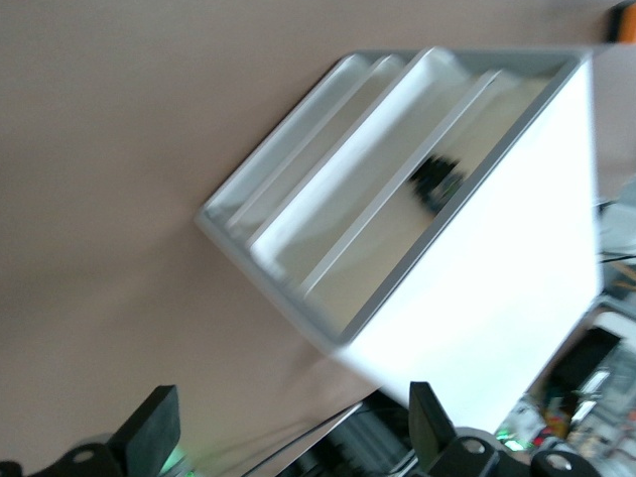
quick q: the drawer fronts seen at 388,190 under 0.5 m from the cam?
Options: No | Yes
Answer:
Yes
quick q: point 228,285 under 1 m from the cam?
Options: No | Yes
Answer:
Yes
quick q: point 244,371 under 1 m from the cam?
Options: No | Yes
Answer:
Yes
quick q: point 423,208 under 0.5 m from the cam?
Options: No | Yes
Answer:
Yes
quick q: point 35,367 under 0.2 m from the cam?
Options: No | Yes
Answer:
No
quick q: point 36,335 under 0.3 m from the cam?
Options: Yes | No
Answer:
No
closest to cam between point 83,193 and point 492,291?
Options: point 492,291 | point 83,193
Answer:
point 492,291
